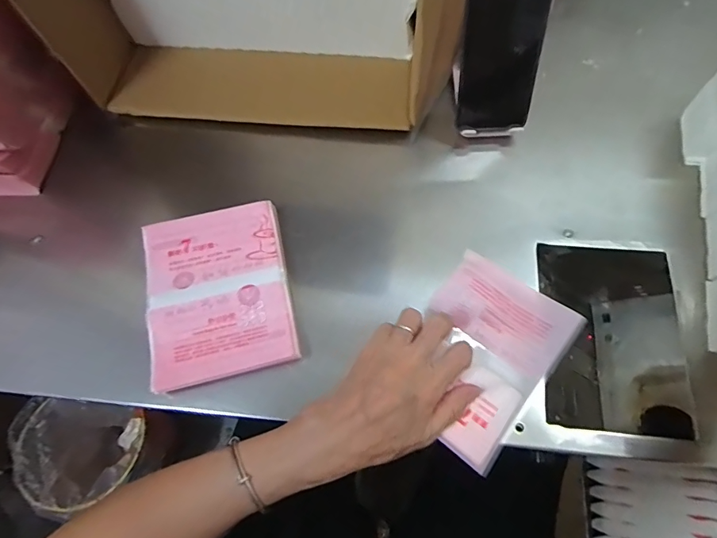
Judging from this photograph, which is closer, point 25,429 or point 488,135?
point 488,135

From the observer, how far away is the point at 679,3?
1.802 ft

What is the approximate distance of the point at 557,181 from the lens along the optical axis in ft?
1.522

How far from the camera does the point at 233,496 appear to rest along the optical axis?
1.067 feet

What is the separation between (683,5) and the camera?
21.56 inches

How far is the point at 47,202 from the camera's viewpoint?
1.789 feet

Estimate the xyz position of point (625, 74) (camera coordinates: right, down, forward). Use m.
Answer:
(0.318, -0.231, 0.512)

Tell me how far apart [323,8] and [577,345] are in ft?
1.563

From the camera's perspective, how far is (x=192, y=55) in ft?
1.733

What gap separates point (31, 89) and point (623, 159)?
2.065 feet

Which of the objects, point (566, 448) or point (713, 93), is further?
point (713, 93)

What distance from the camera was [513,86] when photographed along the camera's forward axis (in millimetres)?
445

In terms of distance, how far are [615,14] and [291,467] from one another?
2.113 ft

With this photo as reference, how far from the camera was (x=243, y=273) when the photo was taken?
0.420 meters

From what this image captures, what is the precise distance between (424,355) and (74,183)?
46.5 cm

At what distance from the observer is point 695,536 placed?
0.369m

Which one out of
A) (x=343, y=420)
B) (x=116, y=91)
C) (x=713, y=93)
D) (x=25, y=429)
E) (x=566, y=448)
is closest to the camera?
(x=343, y=420)

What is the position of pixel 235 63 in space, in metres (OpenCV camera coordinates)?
(-0.150, -0.251, 0.547)

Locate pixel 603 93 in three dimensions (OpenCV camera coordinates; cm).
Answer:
(28.8, -20.5, 50.4)

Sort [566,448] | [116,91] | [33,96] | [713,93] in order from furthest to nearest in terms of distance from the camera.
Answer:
1. [116,91]
2. [33,96]
3. [713,93]
4. [566,448]

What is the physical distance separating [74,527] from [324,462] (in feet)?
0.597

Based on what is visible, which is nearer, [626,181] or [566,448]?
[566,448]

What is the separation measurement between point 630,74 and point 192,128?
537 mm
